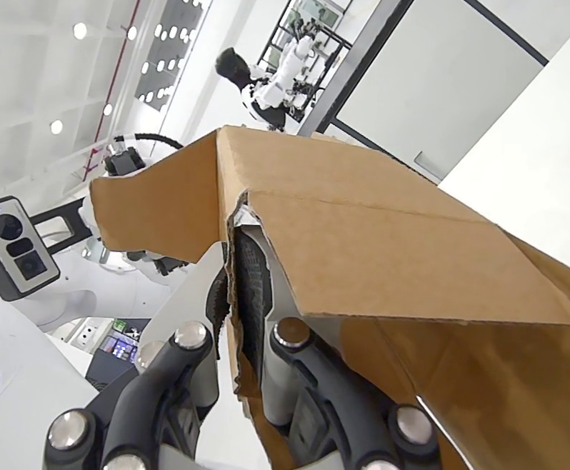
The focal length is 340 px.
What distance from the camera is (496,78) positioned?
820 millimetres

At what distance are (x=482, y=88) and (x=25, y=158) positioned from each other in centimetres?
634.9

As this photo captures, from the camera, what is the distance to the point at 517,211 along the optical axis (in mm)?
483

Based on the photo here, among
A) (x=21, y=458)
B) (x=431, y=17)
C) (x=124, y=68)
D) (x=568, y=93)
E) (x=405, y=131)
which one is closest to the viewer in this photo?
(x=21, y=458)

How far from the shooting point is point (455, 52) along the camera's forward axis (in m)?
0.807

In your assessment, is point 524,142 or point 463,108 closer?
point 524,142

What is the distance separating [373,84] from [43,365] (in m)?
0.863

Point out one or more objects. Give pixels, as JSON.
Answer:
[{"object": "carton wall", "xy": [376, 249]}]

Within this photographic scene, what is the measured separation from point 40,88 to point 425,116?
19.501ft

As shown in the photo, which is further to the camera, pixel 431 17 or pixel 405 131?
pixel 405 131

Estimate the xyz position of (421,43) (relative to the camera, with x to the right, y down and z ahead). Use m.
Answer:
(0.304, -0.433, 0.809)

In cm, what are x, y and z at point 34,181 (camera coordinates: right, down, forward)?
(-421.5, -88.5, 544.1)

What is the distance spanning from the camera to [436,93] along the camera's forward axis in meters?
0.850

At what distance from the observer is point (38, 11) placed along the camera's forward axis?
4310 millimetres

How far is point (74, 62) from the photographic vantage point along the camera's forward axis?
5355mm

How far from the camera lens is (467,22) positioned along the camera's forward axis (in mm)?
778

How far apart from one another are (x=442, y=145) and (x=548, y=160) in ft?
1.437

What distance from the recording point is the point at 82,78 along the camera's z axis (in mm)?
5665
